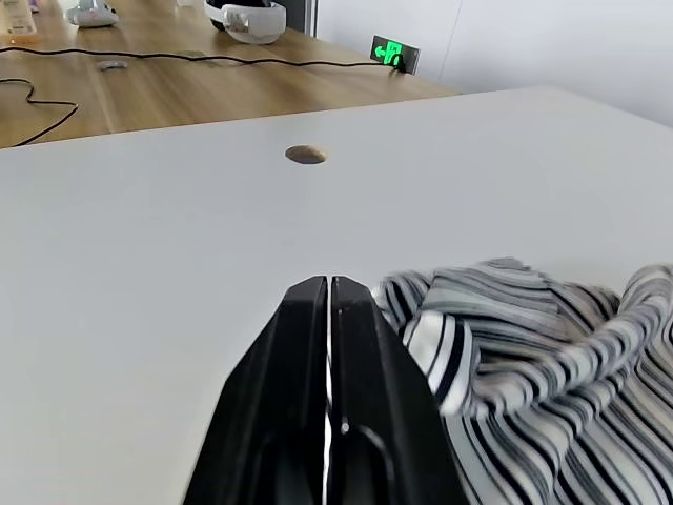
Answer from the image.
(1) How far does the camera sit from the surface at (586, 473) (millimetres)?
Solution: 145
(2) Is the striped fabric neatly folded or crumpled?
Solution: Crumpled
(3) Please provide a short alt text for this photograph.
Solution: A black gripper reaches over a white tabletop beside a crumpled striped cloth.
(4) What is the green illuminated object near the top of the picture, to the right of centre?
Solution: An exit sign
(5) The surface at (176, 329) and the point at (126, 95): distance (millimetres)?
Solution: 422
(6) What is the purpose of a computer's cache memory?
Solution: It stores frequently used data so that the processor can access it more quickly.
